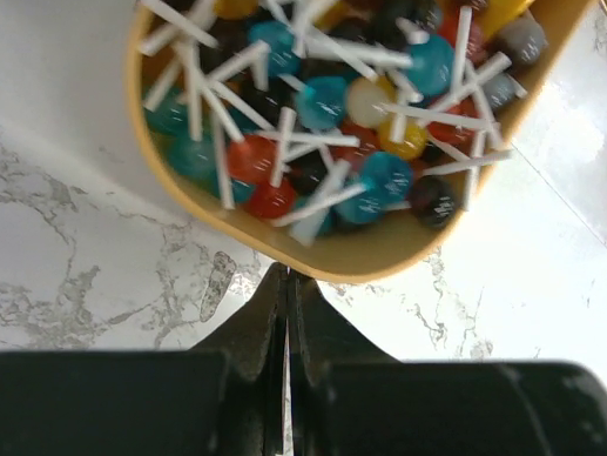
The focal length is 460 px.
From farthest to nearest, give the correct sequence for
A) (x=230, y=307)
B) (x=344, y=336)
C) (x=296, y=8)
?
(x=230, y=307)
(x=296, y=8)
(x=344, y=336)

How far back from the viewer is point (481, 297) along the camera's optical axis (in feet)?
0.695

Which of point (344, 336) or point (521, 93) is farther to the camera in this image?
point (521, 93)

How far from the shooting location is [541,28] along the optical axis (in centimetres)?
13.4

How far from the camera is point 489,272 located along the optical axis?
0.209m

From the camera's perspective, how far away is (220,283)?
164 millimetres

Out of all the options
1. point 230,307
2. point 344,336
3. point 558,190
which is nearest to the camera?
point 344,336

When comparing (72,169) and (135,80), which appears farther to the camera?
(72,169)

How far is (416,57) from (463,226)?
0.095m

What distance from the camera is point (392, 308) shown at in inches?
7.69

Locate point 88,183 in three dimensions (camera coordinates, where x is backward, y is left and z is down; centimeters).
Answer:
(-13.9, 6.6, -1.4)

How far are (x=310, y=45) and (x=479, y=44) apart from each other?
0.050 meters

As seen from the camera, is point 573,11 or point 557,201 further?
point 557,201

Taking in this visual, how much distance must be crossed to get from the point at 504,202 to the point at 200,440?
193mm

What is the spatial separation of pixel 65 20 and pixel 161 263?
0.257ft

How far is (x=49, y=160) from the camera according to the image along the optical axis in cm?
13.3

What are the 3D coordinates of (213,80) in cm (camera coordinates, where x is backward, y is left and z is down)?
(-11.8, 2.4, -3.8)

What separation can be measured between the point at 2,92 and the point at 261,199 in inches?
3.06

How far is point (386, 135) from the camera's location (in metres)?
0.131

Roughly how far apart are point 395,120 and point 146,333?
0.109 meters

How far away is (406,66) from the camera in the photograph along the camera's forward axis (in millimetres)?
121

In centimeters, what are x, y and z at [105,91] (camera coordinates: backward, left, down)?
(-13.3, 5.9, -4.1)

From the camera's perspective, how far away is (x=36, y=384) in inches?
1.30
